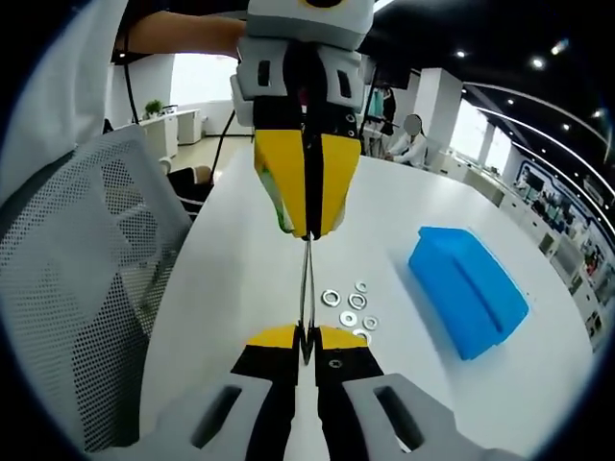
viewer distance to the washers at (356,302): 19 centimeters
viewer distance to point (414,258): 23 centimeters
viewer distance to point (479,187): 221 centimeters
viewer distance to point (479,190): 224 centimeters
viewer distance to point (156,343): 11 centimeters
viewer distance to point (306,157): 9 centimeters
